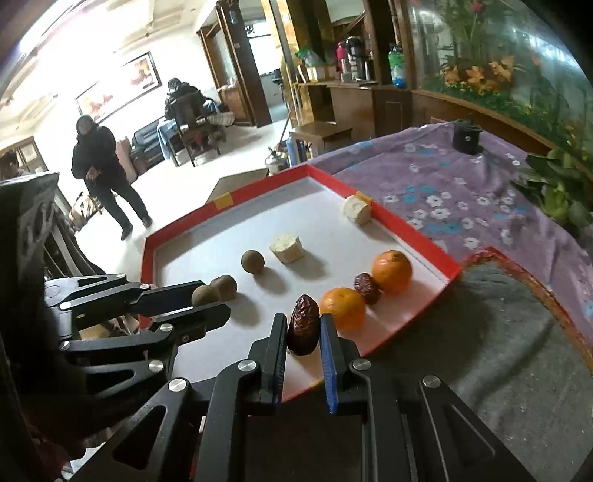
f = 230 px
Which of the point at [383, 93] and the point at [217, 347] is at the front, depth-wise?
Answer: Going with the point at [217, 347].
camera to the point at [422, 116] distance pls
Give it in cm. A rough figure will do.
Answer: Its depth is about 103 centimeters.
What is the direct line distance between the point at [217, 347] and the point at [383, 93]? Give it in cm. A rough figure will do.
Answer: 152 centimeters
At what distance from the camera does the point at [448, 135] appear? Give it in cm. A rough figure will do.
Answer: 38 centimeters or so.
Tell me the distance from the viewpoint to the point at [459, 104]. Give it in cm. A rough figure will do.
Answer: 75 centimeters or so.
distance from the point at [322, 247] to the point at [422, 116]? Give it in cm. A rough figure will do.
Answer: ~139 centimeters
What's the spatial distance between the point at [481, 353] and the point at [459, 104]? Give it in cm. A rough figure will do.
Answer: About 131 centimeters, straight-line.
